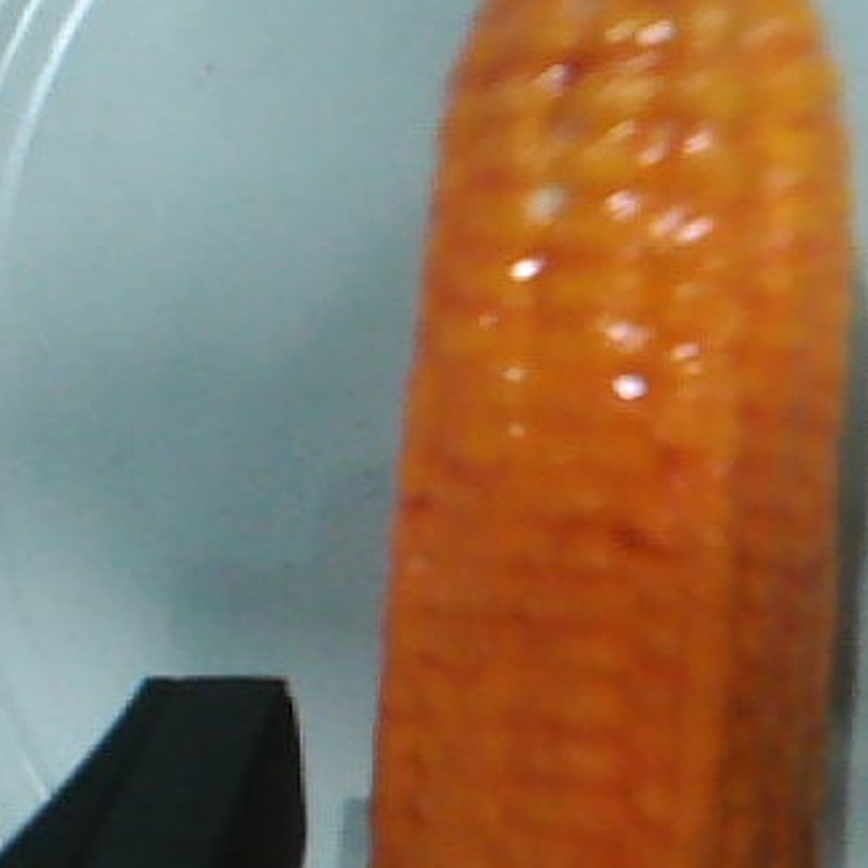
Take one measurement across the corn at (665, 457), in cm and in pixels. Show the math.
Real size ≈ 3.8 cm
Edges: (403, 450), (840, 463)
Size in pixels = √((840 − 403)² + (463 − 450)²) = 437 px
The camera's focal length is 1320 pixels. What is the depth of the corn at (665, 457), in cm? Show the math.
Depth = focal length × real size ÷ size in pixels = 1320 × 3.8 ÷ 437 = 11.5 cm
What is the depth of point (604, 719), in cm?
10.6
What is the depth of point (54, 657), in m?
0.165
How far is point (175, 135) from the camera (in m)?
0.158
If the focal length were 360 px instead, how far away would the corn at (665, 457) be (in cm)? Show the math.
Depth = focal length × real size ÷ size in pixels = 360 × 3.8 ÷ 437 = 3.1 cm
